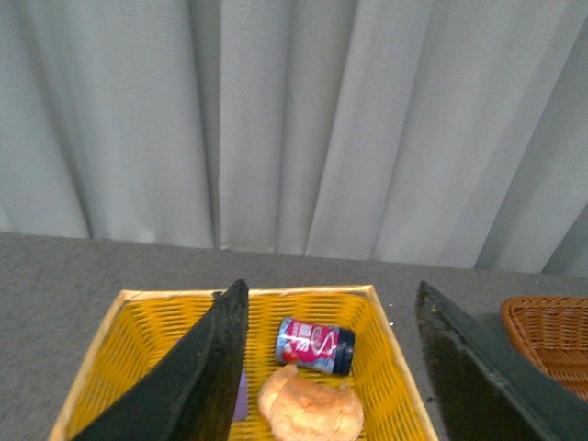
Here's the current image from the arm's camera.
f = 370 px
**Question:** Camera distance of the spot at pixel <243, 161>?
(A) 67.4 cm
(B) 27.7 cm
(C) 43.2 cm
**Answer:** C

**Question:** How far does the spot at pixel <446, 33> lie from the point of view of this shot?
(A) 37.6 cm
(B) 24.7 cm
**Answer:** A

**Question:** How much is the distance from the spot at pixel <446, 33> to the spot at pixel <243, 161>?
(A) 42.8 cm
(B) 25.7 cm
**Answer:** B

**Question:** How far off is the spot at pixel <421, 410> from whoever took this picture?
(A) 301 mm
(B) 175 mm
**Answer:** A

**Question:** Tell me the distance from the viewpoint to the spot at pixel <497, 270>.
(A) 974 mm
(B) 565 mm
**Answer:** B

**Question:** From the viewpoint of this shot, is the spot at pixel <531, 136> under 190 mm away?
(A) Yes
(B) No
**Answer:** B

